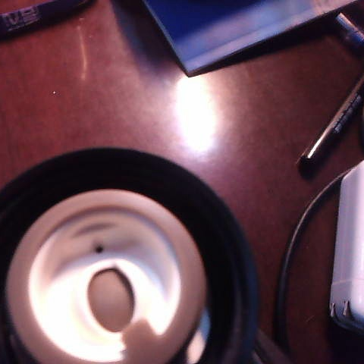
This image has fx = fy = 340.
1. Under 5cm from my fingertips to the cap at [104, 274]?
Yes
